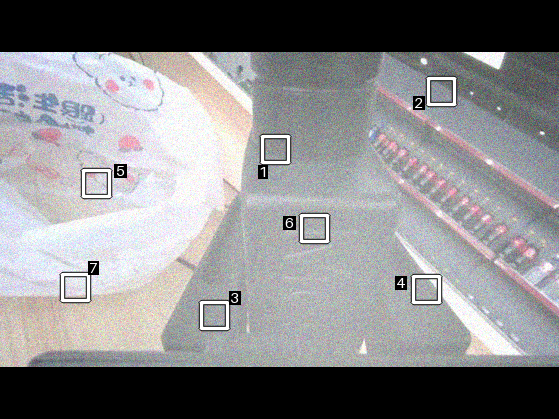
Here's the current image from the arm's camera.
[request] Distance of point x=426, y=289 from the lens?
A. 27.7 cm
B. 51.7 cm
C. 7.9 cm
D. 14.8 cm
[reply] C.
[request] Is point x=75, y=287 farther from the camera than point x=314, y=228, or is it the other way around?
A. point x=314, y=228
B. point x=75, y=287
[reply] B.
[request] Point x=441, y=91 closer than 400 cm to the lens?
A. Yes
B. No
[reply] A.
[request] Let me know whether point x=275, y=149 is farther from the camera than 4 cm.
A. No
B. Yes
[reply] B.
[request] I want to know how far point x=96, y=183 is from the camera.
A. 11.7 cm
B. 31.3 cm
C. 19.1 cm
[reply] B.
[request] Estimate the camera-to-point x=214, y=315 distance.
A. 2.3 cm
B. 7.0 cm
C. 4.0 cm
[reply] B.
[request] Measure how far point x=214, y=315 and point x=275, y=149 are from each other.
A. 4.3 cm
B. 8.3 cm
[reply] A.
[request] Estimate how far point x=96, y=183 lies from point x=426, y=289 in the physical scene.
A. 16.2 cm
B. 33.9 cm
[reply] B.
